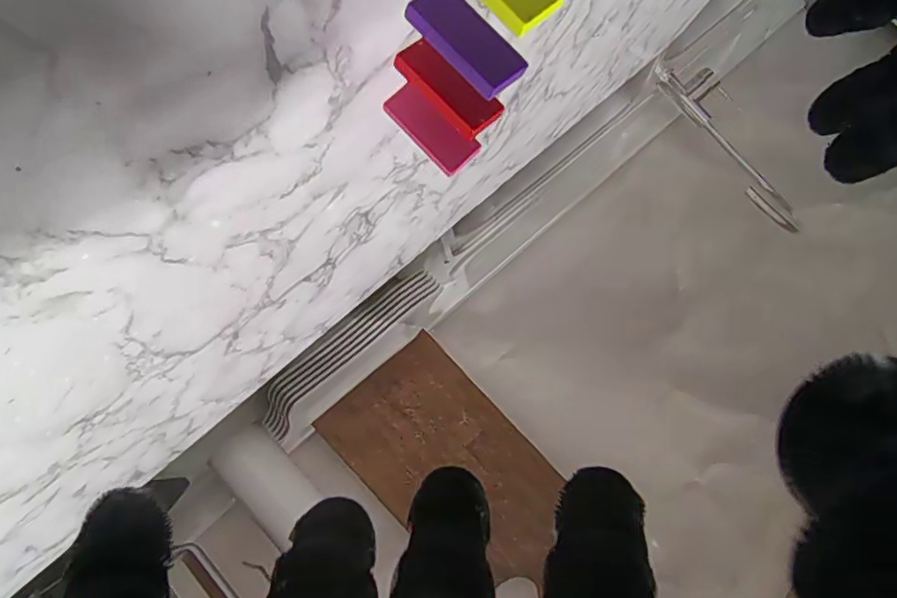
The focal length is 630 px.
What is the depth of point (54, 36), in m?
0.122
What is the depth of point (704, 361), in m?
0.758
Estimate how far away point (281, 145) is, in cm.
23.5
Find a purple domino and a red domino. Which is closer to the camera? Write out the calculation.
Purple domino: pixel (449, 23), depth ≈ 22.3 cm
Red domino: pixel (449, 95), depth ≈ 24.7 cm
Compare the depths: 22.3 < 24.7
Closer: purple domino
